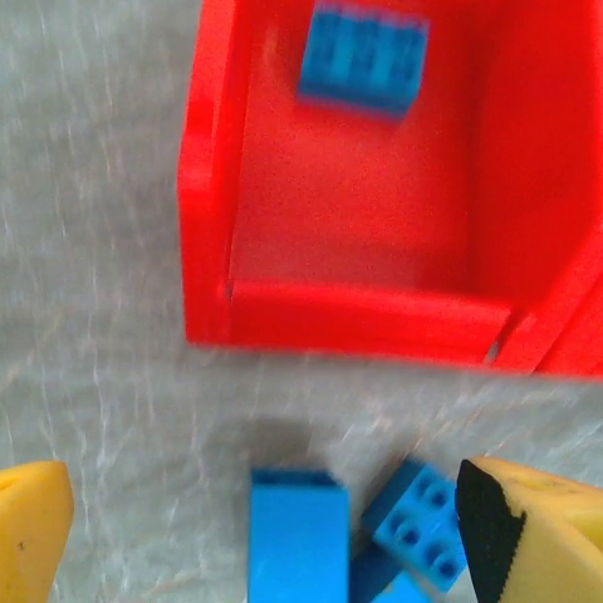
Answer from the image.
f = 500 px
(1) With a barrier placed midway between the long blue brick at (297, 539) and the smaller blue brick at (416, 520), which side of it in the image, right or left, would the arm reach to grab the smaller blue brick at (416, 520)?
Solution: Right
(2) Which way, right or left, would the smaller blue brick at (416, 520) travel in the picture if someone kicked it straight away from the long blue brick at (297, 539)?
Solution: Right
